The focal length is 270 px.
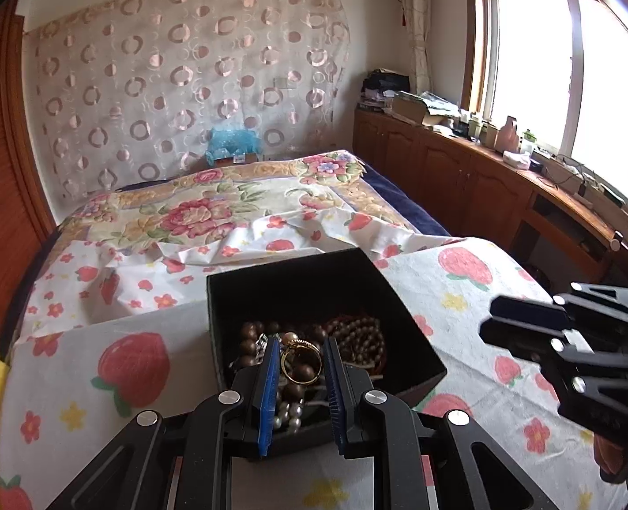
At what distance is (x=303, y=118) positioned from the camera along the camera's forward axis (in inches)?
72.86

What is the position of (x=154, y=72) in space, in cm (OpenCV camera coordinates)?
(-100.2, -122.1, 124.0)

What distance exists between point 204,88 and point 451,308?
6.283ft

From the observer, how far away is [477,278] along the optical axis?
293 mm

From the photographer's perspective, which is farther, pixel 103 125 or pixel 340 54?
pixel 340 54

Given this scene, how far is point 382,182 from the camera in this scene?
1.19m

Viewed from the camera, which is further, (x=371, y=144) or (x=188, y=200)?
(x=371, y=144)

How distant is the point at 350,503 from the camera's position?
0.11m

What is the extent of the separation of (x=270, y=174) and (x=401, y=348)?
1140 millimetres

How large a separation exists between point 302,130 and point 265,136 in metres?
0.28

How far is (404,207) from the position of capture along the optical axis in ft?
3.37

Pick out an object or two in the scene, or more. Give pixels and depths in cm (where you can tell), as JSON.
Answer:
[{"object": "gold ring", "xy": [298, 361]}, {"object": "floral cover", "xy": [214, 207], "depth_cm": 96.8}, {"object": "pearl strand", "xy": [287, 417]}, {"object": "black open box", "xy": [408, 353], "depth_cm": 16.9}, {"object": "strawberry-print cloth", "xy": [95, 401], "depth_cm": 14.5}, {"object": "wooden cabinet", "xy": [501, 185], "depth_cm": 105.1}]

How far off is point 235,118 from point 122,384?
193.0 cm

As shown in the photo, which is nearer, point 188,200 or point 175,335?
point 175,335

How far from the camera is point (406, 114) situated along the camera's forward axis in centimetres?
153.2

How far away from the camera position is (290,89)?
1693 mm

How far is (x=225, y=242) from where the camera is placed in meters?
0.76

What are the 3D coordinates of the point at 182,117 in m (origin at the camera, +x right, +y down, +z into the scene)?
(-0.873, -0.960, 1.528)
